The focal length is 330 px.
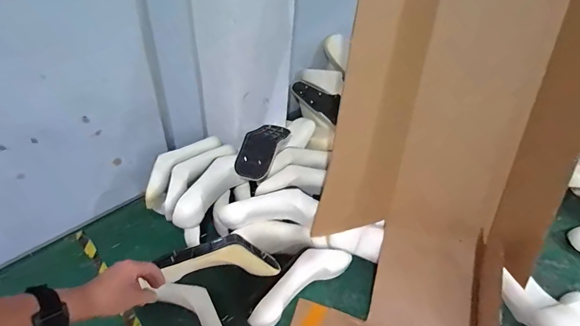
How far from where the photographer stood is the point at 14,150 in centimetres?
132.2

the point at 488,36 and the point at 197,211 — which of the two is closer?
the point at 197,211

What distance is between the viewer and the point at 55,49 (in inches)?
43.10

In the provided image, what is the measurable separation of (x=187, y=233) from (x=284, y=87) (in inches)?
35.11

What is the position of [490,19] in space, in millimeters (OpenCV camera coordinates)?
(988, -712, 1650)

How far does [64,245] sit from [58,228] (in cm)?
8.4

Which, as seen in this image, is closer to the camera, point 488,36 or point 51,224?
point 51,224

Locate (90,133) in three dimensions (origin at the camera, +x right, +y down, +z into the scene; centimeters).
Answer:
(-87.5, -13.2, 143.5)

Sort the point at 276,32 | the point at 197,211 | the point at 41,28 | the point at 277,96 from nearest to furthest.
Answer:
the point at 41,28
the point at 197,211
the point at 276,32
the point at 277,96

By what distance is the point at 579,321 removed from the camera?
136.2 centimetres

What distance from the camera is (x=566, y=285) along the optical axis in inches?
66.19

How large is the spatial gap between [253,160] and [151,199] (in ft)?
1.642

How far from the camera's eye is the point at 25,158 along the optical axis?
4.493ft

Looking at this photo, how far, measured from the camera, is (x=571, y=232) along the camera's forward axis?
191.6 centimetres

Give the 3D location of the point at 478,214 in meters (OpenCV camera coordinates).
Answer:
(0.957, 0.260, 1.716)

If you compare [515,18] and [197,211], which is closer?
[197,211]

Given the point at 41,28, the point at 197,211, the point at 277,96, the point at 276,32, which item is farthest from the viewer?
the point at 277,96

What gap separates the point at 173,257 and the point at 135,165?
58.4 centimetres

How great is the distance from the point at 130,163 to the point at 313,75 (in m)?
1.273

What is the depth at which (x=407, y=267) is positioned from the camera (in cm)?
183.7

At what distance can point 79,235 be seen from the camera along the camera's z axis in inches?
62.28

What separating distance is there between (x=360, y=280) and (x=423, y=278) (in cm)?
48.6

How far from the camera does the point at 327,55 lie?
241.9 cm
